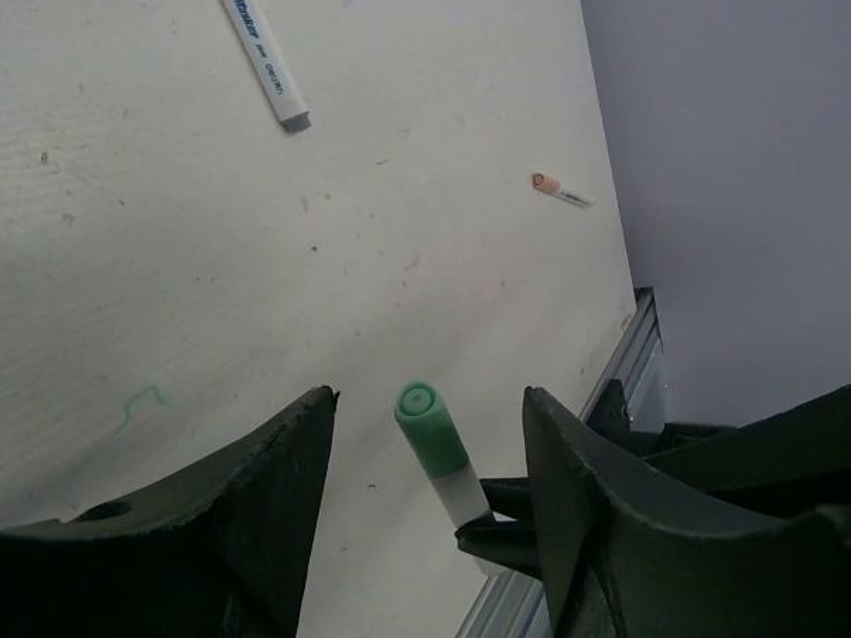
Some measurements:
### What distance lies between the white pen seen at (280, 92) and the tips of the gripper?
Approximately 6.2 in.

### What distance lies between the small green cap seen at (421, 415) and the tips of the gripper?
Approximately 0.5 in.

